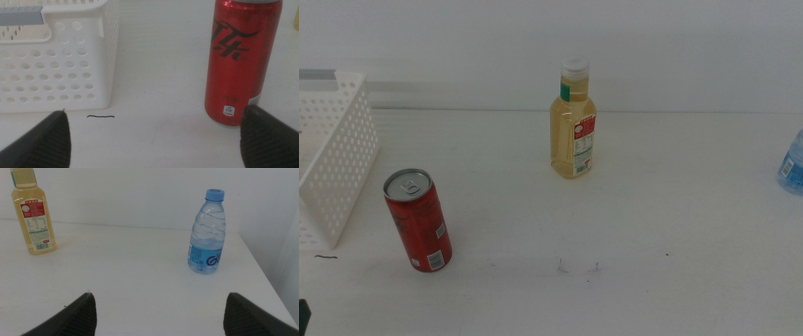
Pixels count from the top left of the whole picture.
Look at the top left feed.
Operator: Test item: indicate whether the can near [243, 59] is located left or right of the gripper.
1) left 2) right
Robot: 2)
Operator: Would the gripper have to move left or right to meet the dustbin near [35, 63]?
1) left 2) right
Robot: 1)
Operator: How far is the small dark squiggle near [100, 117] from where the picture was taken?
1) 476 millimeters 2) 703 millimeters 3) 1037 millimeters 4) 323 millimeters
Robot: 4)
Operator: Determine the left-right offset of the small dark squiggle near [100, 117] from the fingertips.
1) 56 millimeters right 2) 56 millimeters left
Robot: 2)
Operator: In the approach direction, what's the distance between the fingertips and the dustbin near [35, 63]?
1) 152 millimeters 2) 278 millimeters
Robot: 1)
